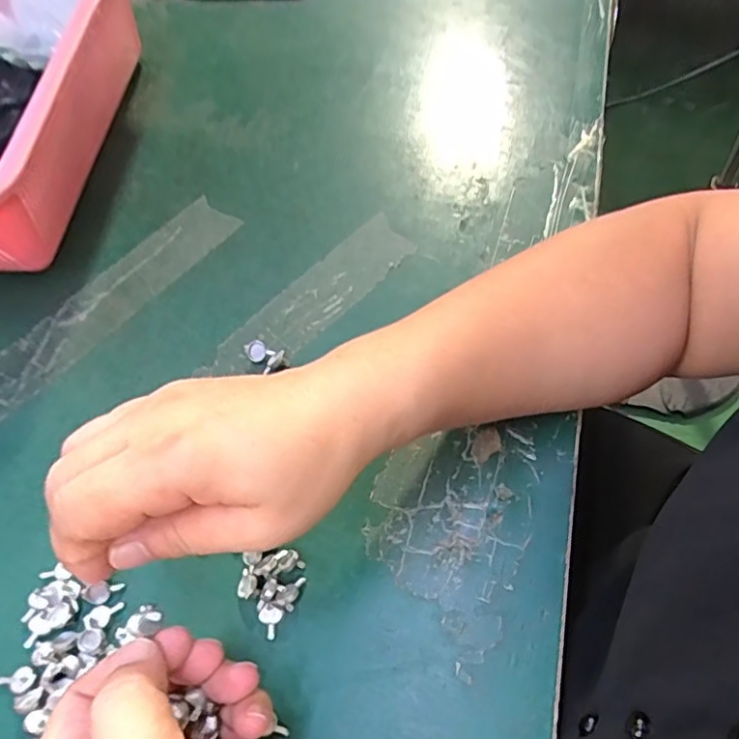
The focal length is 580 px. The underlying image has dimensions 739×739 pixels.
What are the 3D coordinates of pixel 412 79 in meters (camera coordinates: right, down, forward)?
(0.039, -0.223, 0.484)

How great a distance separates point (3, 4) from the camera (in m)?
0.527

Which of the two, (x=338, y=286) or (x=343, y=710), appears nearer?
(x=343, y=710)

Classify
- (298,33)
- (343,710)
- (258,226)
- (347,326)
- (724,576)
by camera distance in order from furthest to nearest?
(298,33) → (258,226) → (347,326) → (343,710) → (724,576)

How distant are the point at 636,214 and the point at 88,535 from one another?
0.281 meters

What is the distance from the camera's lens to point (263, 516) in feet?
0.693

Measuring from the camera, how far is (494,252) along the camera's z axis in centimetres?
37.7

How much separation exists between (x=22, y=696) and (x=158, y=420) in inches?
6.52

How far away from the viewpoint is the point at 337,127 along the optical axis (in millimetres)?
469

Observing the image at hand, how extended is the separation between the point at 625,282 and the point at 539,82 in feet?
0.864

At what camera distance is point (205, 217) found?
0.433m

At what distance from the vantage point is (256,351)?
35.7 centimetres

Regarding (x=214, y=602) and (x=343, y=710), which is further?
(x=214, y=602)

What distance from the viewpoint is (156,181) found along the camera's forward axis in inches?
18.17

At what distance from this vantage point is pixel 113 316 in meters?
0.398

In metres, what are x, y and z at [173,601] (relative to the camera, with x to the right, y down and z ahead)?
(-0.093, 0.114, 0.292)

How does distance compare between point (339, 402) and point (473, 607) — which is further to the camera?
point (473, 607)

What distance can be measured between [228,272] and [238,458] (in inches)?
8.80

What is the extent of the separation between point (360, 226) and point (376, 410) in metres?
0.208

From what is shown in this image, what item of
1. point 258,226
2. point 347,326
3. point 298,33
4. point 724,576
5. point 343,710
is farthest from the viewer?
point 298,33

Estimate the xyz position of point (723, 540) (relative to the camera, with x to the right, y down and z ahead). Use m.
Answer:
(0.137, 0.066, 0.199)

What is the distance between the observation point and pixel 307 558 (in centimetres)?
28.8

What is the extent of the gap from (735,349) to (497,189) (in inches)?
8.00
